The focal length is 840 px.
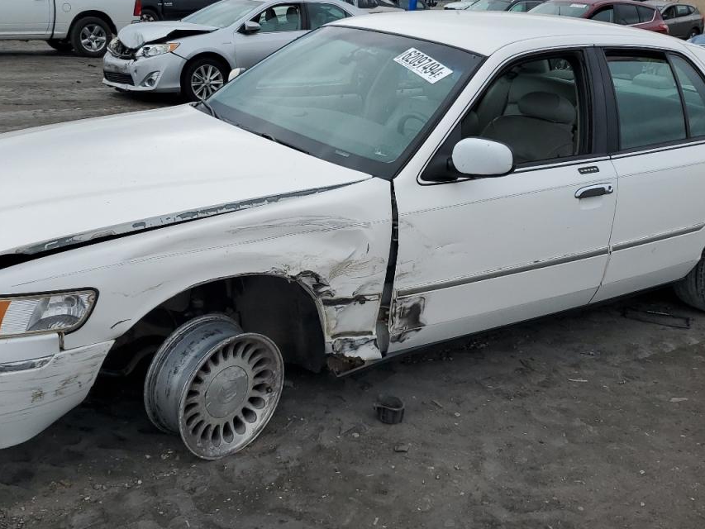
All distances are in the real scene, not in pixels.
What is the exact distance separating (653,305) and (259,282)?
2.81 m

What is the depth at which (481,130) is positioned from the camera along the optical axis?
3.79 m

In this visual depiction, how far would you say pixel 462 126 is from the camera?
11.7 ft

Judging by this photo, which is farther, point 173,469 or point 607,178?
point 607,178

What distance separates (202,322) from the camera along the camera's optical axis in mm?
3149

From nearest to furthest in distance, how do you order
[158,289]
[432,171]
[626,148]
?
1. [158,289]
2. [432,171]
3. [626,148]

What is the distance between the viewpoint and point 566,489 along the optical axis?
3243 millimetres

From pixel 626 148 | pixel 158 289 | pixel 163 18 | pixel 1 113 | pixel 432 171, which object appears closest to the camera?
pixel 158 289

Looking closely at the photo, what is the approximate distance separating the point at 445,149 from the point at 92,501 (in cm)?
191

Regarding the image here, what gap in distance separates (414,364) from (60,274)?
2.01 meters

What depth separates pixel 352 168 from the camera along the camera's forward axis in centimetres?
339

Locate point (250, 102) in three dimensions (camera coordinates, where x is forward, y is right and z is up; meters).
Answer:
(4.13, -0.50, 0.80)

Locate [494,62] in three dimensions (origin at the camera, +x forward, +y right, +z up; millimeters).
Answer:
(3674, 625, 890)

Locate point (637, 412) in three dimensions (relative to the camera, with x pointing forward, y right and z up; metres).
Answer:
(3.88, 1.31, -0.68)

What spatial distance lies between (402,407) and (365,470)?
1.41ft

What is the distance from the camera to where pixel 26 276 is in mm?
2627

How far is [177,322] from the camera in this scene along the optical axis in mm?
3314

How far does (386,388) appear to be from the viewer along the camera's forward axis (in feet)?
12.9

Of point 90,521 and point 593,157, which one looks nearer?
point 90,521

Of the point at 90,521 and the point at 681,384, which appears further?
the point at 681,384

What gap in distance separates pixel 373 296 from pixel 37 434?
1.37 metres

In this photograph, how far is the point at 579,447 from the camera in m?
3.54

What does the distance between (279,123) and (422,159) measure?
31.1 inches
